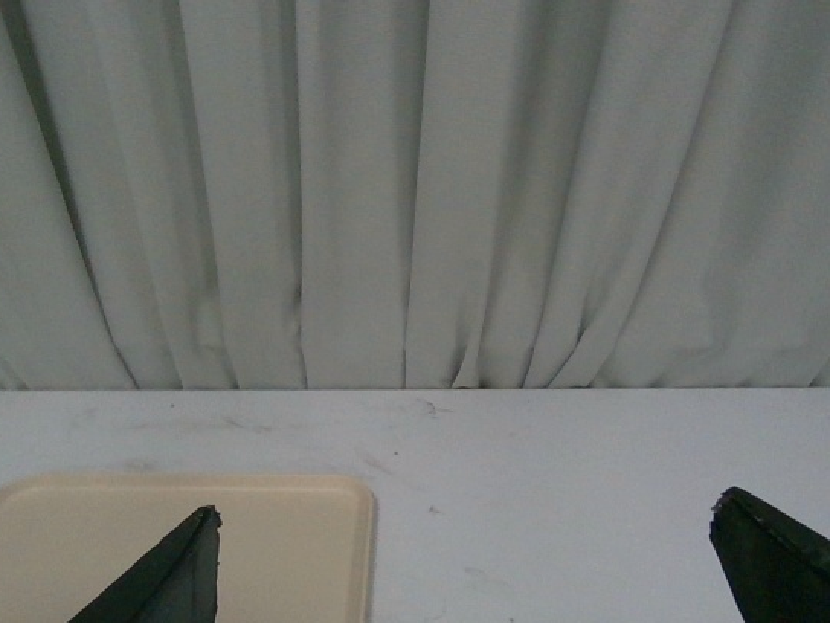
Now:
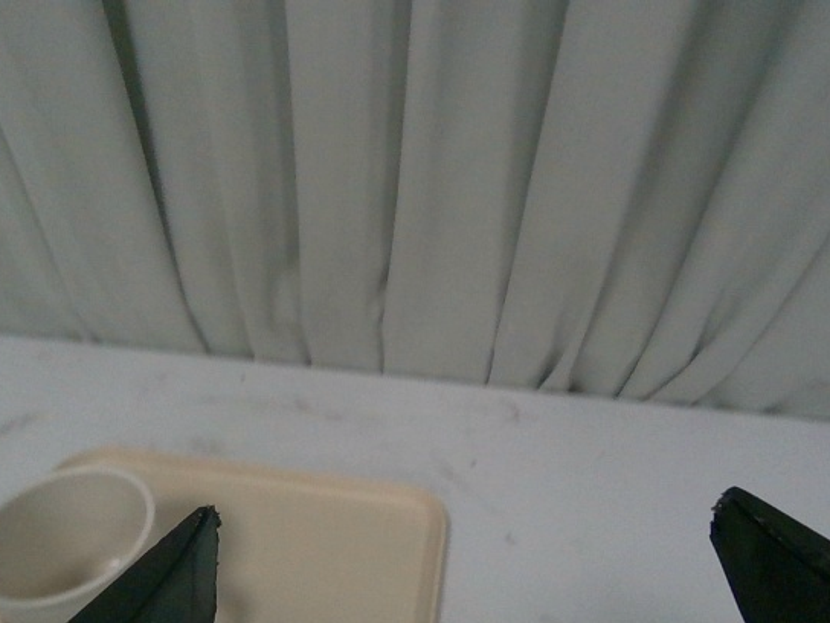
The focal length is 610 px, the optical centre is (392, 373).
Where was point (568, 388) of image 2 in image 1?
[477, 384]
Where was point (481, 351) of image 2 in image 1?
[394, 356]
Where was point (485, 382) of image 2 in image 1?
[402, 386]
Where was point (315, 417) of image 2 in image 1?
[245, 431]
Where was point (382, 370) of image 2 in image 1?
[305, 385]
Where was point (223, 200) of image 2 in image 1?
[142, 231]
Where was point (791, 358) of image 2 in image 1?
[659, 331]
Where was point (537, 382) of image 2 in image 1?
[449, 381]
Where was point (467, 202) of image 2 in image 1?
[364, 216]
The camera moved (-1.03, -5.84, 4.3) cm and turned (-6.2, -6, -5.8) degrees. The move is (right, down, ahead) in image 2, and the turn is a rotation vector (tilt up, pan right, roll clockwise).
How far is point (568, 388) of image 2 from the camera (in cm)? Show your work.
Same point in image 1: (477, 384)
Lens distortion: small
With the camera's turn undone = (477, 384) rotated by (6.2, 6, 5.8) degrees = (545, 329)
Shift in y = 329 − 388 = -59 px
Pixels from centre = 329 − 373 = -44 px
Depth = (focal length × move down − pixels from centre × move ahead) ÷ shift = (610 × (-5.84) − (-44) × 4.3) ÷ (-59) = (-3562.4 − (-189.2)) ÷ (-59) = -3373.2 ÷ (-59) = 57.2 cm
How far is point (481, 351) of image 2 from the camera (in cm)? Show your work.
Same point in image 1: (394, 356)
Lens distortion: small
With the camera's turn undone = (394, 356) rotated by (6.2, 6, 5.8) degrees = (464, 293)
Shift in y = 293 − 351 = -58 px
Pixels from centre = 293 − 373 = -80 px
Depth = (focal length × move down − pixels from centre × move ahead) ÷ shift = (610 × (-5.84) − (-80) × 4.3) ÷ (-58) = (-3562.4 − (-344)) ÷ (-58) = -3218.4 ÷ (-58) = 55.5 cm
